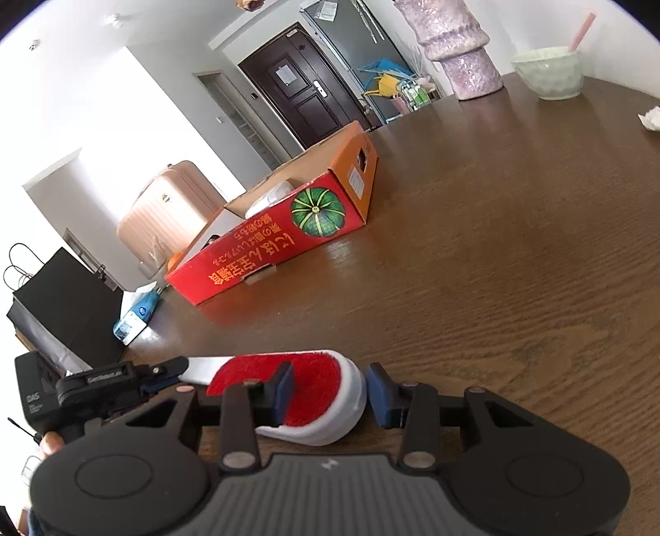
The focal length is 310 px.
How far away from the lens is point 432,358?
0.156 meters

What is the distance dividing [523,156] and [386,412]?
0.896 ft

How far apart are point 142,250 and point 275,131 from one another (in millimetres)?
3913

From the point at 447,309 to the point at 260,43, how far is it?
5.023 m

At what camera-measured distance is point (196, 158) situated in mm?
2554

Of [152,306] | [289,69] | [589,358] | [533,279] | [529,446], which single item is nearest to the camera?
[529,446]

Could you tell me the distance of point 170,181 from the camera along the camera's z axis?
2.041 feet

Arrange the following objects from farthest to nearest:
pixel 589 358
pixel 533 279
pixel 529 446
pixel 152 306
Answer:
1. pixel 152 306
2. pixel 533 279
3. pixel 589 358
4. pixel 529 446

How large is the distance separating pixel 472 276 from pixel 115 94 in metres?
3.608

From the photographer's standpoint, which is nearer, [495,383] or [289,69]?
[495,383]

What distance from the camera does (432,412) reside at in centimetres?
7.7

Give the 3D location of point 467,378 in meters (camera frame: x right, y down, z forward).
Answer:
(0.066, 0.039, 0.135)

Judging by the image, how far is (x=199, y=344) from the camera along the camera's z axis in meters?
0.348

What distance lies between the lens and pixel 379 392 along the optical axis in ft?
0.334

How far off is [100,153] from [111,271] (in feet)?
5.941

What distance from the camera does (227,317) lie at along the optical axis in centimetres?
35.1

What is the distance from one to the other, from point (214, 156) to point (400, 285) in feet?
9.600

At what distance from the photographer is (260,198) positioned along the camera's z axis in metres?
0.530

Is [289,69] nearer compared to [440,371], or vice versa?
[440,371]

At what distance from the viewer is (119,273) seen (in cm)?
365.9

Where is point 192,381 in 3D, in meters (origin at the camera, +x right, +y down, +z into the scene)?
(-0.129, 0.078, 0.259)

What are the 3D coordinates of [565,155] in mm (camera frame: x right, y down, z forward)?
(208, -126, 190)

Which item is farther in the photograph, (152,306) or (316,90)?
(316,90)
